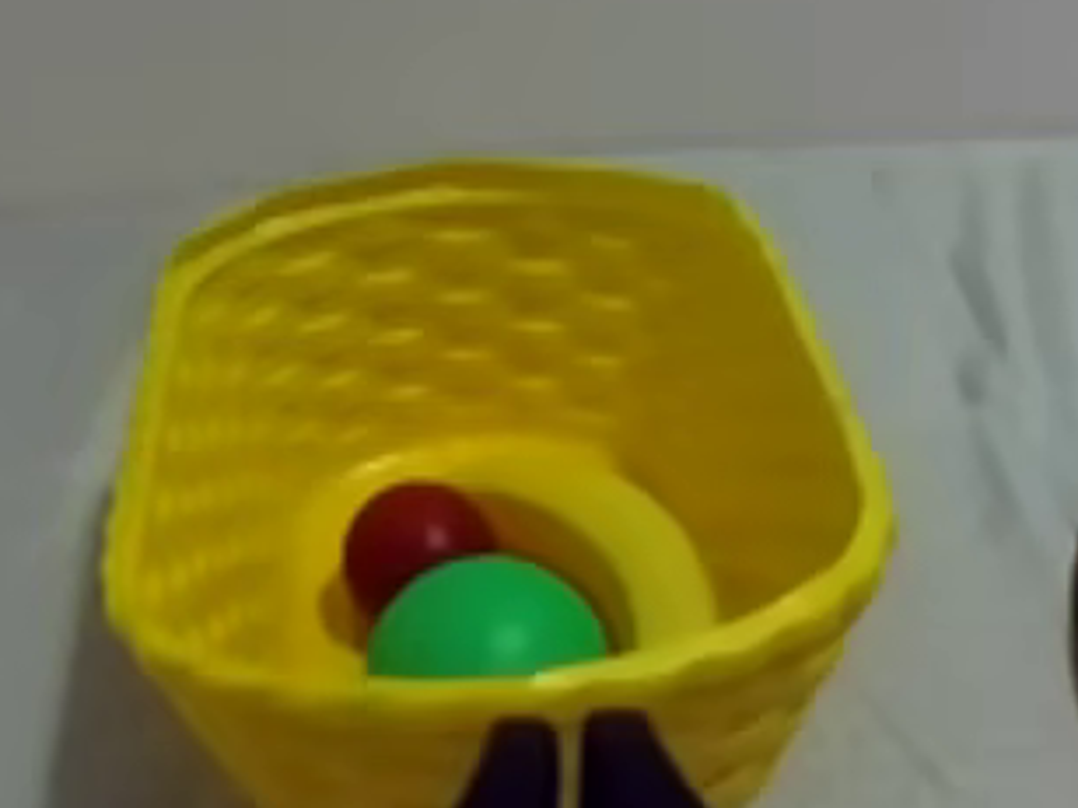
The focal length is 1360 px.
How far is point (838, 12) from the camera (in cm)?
66.2
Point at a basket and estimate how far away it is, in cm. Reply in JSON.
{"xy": [516, 330], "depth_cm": 47.8}
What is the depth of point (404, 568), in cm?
40.8
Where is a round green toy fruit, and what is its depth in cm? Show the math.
Position in the image: (491, 620)
Edge pixels: (379, 617), (596, 617)
Span in pixels = 596 - 379 = 217 px
True span ≈ 6.0 cm
Distance from the camera = focal length × true span / span in pixels = 1360 × 6.0 / 217 = 37.6 cm
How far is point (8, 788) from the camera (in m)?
0.403
